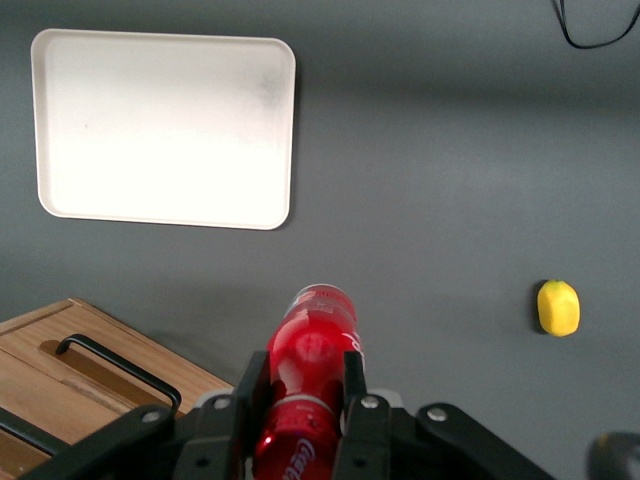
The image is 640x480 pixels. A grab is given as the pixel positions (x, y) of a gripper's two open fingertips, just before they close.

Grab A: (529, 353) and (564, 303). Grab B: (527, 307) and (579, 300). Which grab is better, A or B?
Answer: B

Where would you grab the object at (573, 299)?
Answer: [[534, 331], [571, 280]]

